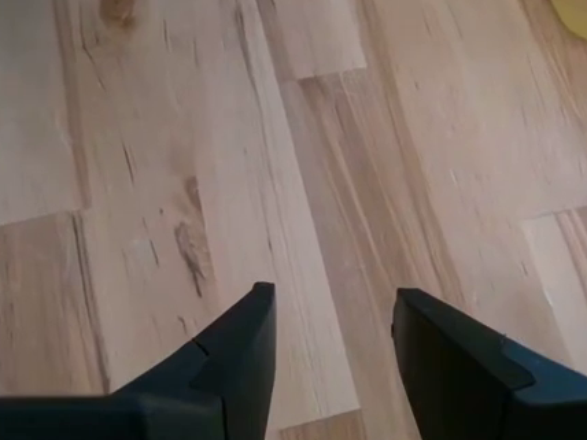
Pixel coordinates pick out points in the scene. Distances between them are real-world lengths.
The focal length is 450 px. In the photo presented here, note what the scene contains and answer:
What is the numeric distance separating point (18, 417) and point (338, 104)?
188 mm

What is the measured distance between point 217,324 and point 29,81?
0.579 ft

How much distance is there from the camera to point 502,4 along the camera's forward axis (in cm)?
22.6

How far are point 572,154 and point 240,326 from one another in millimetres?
192

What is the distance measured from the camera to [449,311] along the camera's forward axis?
0.09 meters

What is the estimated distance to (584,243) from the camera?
191mm

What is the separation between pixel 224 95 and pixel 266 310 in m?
0.14

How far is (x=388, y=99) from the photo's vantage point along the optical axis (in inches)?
8.14

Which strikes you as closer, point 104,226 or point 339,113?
point 104,226

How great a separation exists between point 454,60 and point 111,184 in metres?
0.17

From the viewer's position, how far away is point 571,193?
0.649ft

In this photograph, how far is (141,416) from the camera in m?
0.04

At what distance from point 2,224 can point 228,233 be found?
92 mm

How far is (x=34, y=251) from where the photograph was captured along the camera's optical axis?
17.8 cm

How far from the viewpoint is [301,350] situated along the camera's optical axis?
6.81 inches

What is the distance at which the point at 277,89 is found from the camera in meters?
0.20

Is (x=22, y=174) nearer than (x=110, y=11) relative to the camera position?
Yes

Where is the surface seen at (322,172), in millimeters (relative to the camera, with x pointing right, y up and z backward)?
(13, 21, -195)

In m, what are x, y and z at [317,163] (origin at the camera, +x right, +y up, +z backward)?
(0.011, 0.025, -0.196)

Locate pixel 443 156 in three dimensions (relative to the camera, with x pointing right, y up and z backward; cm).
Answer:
(6.7, 2.8, -20.0)

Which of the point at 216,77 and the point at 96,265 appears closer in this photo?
the point at 96,265
